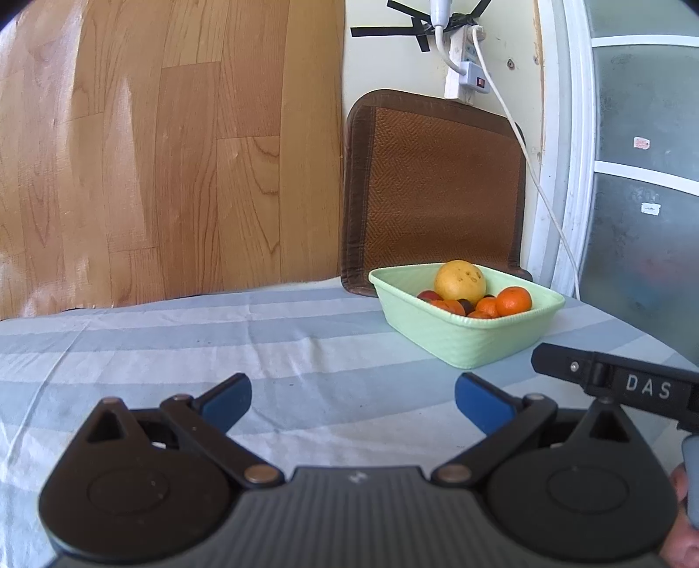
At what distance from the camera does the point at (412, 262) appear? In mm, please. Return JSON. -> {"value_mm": 537}
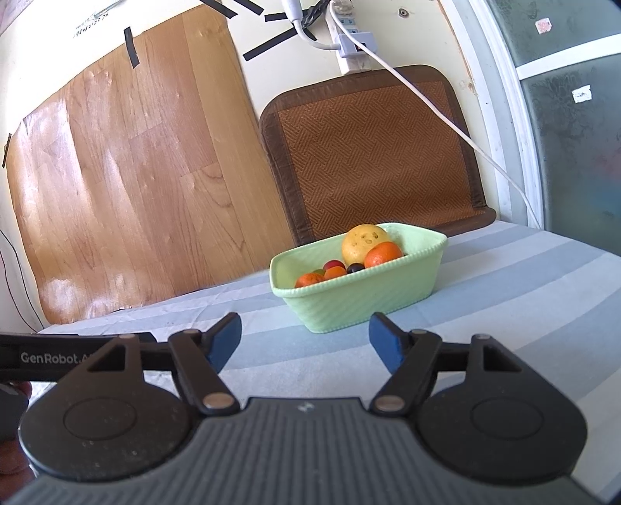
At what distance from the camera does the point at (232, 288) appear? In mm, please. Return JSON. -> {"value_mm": 501}
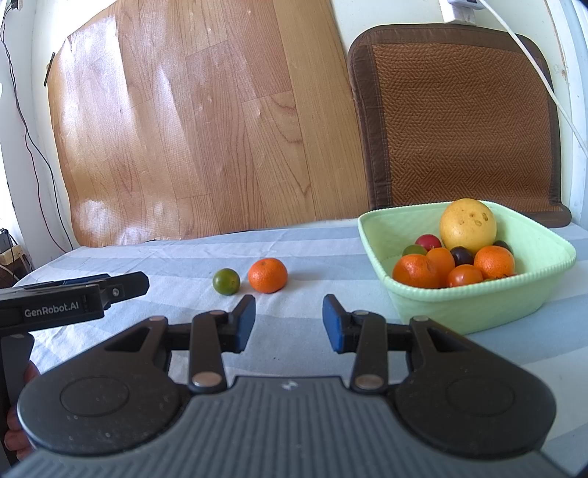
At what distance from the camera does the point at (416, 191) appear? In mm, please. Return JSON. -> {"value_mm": 391}
